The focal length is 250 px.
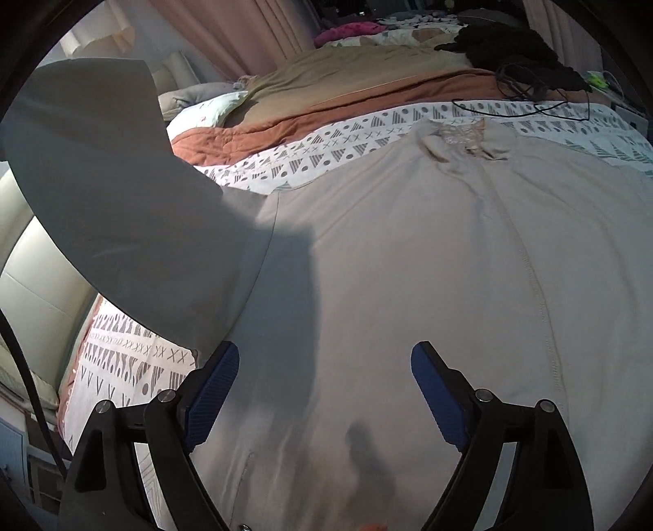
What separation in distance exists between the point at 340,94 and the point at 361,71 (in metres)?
0.238

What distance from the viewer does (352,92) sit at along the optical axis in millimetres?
560

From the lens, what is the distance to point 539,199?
21.9 centimetres

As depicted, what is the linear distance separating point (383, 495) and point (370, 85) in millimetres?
790

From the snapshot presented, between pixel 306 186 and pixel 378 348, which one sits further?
pixel 306 186

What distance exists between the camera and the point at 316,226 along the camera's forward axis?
1.016ft

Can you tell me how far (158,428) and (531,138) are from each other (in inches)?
20.99

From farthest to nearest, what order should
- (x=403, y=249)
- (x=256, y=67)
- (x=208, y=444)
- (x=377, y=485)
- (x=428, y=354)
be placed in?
(x=256, y=67), (x=403, y=249), (x=208, y=444), (x=377, y=485), (x=428, y=354)

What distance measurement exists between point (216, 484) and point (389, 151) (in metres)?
0.461

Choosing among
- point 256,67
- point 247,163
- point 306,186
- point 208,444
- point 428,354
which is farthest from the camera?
point 256,67

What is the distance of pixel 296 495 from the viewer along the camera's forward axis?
139 millimetres

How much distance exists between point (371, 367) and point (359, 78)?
31.72 inches

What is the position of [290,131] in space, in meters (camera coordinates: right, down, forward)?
(-0.094, -0.370, 0.566)

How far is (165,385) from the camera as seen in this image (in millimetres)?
239

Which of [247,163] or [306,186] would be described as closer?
[306,186]

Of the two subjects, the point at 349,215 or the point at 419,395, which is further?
the point at 349,215

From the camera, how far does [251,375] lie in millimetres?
215

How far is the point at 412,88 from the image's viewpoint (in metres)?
0.510

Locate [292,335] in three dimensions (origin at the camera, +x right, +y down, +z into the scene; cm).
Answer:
(-3.2, 4.9, 22.8)

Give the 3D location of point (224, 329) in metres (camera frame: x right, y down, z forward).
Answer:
(-0.108, 0.050, 0.255)

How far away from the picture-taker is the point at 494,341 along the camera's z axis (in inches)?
6.50

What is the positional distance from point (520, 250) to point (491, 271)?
41mm

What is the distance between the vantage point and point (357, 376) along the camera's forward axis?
0.188 metres
